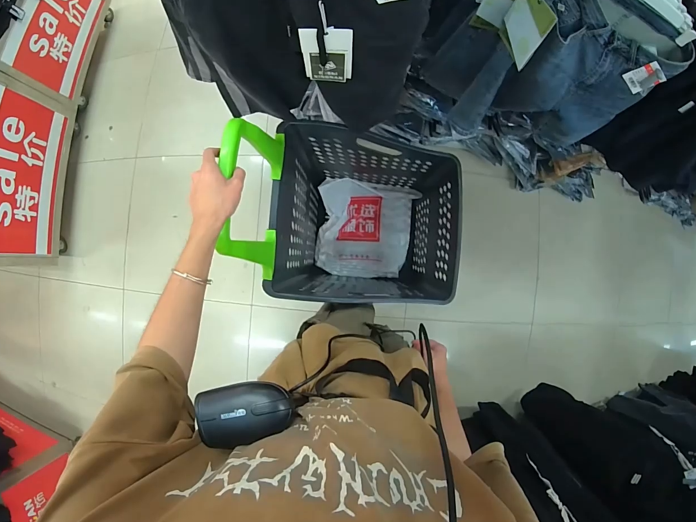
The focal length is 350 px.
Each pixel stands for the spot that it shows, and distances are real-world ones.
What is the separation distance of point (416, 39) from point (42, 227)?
1.395 metres

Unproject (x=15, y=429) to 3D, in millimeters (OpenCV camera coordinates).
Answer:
(-1547, 843, 929)

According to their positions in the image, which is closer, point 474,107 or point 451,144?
point 474,107

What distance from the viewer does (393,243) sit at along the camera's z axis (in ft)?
3.731

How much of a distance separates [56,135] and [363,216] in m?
1.255

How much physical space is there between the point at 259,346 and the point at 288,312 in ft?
0.563

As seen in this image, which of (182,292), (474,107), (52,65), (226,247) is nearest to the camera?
(182,292)

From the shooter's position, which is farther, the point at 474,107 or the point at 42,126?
the point at 42,126

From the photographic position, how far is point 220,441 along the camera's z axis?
0.289m

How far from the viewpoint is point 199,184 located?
0.416 meters

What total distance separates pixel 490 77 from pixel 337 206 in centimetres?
63.2

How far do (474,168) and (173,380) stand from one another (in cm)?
115.8

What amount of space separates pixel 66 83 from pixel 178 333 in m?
1.395

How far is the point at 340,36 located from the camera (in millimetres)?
405

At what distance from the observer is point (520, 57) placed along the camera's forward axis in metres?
0.423

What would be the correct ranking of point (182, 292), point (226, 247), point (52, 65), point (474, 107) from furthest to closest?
point (52, 65) → point (474, 107) → point (226, 247) → point (182, 292)

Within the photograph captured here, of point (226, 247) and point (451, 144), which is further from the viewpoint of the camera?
point (451, 144)

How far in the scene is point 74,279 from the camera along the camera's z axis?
1.159 metres

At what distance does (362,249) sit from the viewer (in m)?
1.154

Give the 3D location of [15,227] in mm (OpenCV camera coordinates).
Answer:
(-1159, -131, 801)

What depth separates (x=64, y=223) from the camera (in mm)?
1134

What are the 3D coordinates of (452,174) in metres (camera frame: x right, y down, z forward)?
(0.259, -0.205, 0.796)

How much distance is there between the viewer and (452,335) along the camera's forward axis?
4.004 feet
